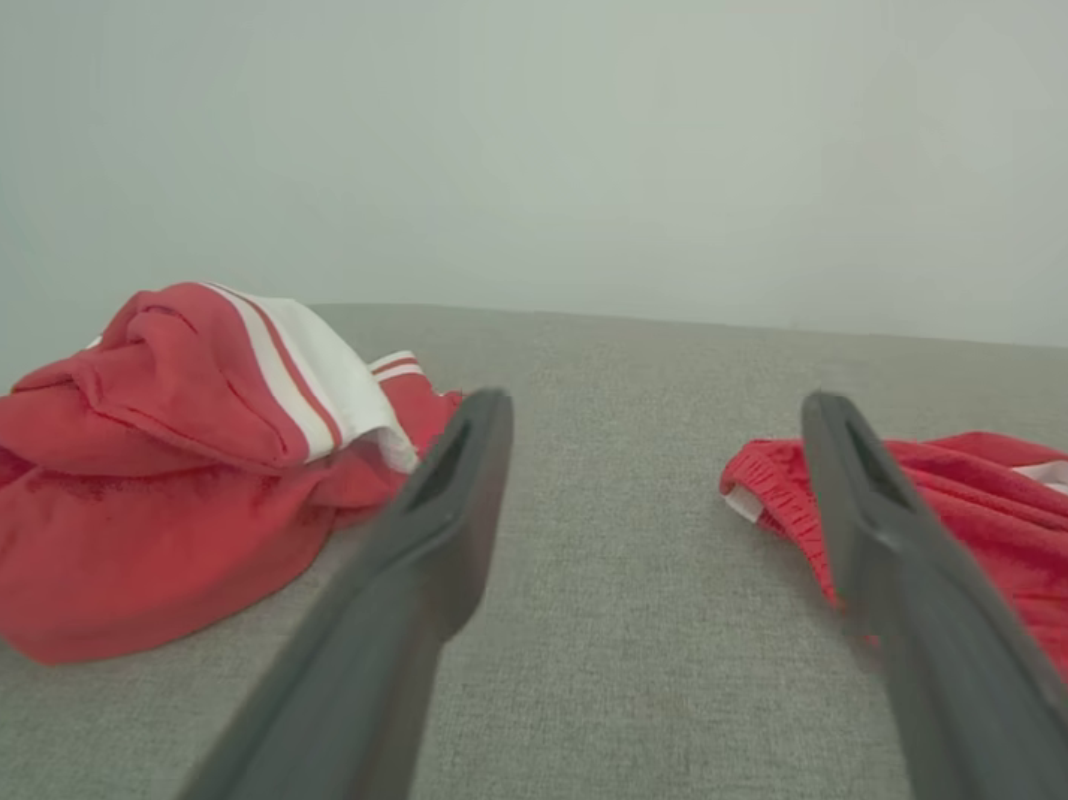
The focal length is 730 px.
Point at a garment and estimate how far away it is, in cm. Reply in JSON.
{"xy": [141, 489], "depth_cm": 22.9}
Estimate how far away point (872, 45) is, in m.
0.583
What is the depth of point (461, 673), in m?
0.239
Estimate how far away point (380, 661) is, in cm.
6.7
